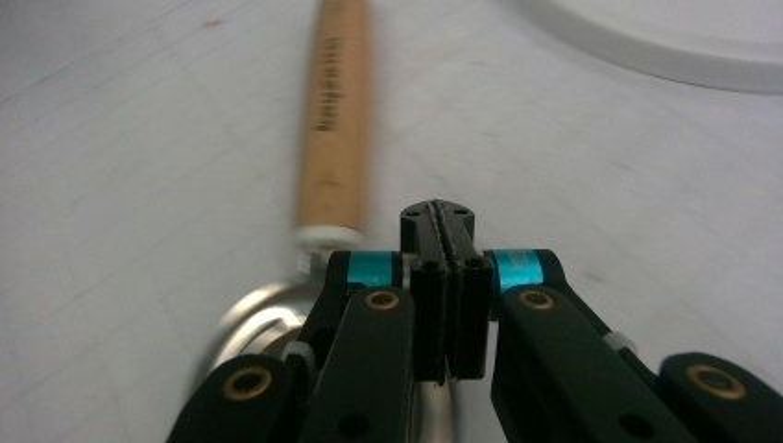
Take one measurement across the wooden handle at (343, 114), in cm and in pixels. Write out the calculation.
Real span ≈ 2.1 cm
Opposite edges: (308, 113), (368, 116)
Apparent span = √((368 − 308)² + (116 − 113)²) = 60 px
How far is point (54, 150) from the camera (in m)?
0.17
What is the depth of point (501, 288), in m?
0.08
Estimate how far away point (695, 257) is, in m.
0.11
